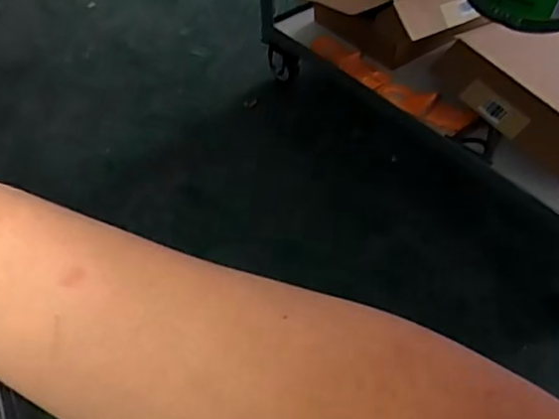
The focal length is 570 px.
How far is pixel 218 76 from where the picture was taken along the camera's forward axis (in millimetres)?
1436

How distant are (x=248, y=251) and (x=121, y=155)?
382mm

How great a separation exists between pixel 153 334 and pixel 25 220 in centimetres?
6.3

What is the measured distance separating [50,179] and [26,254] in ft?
3.353

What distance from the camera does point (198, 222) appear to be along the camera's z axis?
1057 millimetres

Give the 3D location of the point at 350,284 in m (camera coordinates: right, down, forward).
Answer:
(0.121, 0.126, 0.954)

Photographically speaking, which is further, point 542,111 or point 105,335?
point 542,111

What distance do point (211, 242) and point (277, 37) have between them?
0.529m

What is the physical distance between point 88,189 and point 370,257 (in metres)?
0.566

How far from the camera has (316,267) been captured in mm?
973

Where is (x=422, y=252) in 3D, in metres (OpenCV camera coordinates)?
(0.258, 0.078, 1.017)

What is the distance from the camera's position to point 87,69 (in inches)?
55.77

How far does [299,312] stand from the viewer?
0.207 meters

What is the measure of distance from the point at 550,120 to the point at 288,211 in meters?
0.484

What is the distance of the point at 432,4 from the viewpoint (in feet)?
3.622

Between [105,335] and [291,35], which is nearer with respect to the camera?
[105,335]

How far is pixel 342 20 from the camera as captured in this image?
1.273 meters

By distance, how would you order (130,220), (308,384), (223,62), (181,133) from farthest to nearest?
1. (223,62)
2. (181,133)
3. (130,220)
4. (308,384)

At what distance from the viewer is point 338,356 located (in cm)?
19.5

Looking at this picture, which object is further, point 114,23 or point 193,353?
point 114,23

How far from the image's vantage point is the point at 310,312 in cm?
20.7

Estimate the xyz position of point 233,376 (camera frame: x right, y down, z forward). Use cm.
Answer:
(-1.5, 5.6, 19.1)

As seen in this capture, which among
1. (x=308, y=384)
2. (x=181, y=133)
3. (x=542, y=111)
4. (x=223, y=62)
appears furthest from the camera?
(x=223, y=62)
